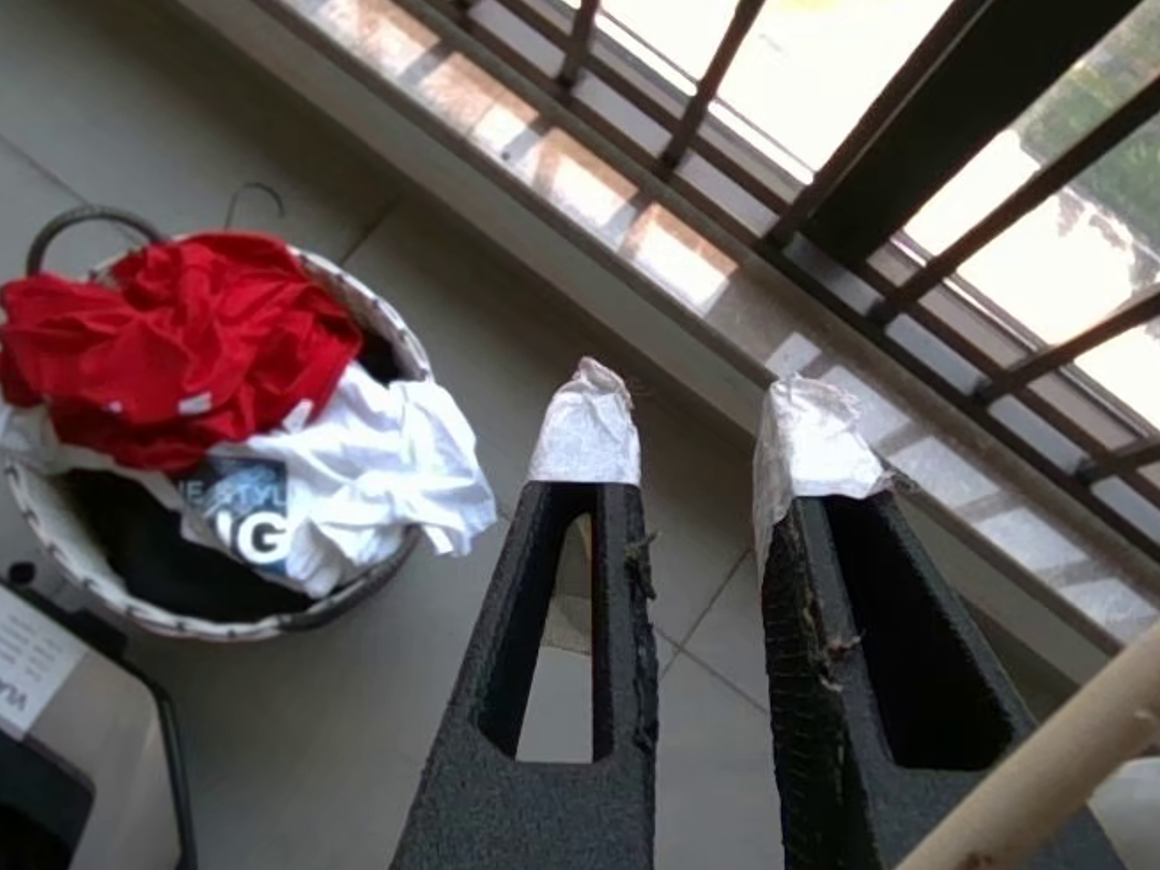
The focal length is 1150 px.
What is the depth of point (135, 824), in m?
1.007
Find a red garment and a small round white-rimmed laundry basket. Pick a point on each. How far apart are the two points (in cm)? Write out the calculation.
Red garment: at (165, 360), depth ≈ 91.0 cm
Small round white-rimmed laundry basket: at (39, 493), depth ≈ 98.5 cm
Gap in the image plane ≈ 17.6 cm
Depth gap = 98.5 - 91.0 = 7.5 cm
Straight-line distance = √(gap in the image plane² + depth gap²) = √(17.6² + 7.5²) = 19.1 cm
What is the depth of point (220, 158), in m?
1.400
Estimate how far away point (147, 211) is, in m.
1.379
